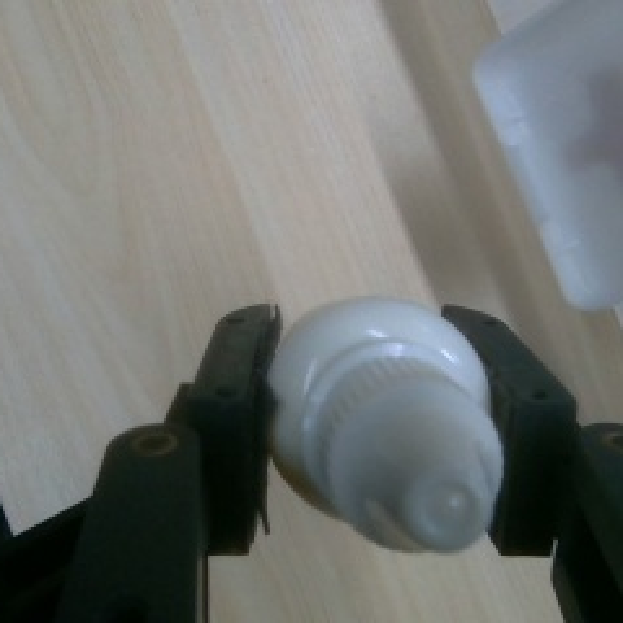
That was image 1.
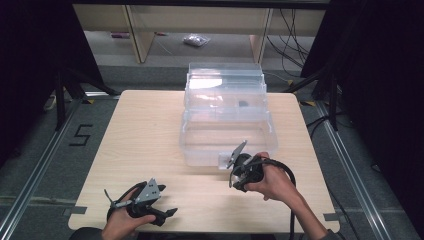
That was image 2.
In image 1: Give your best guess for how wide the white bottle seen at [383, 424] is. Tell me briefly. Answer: About 3.1 cm, judging by the image.
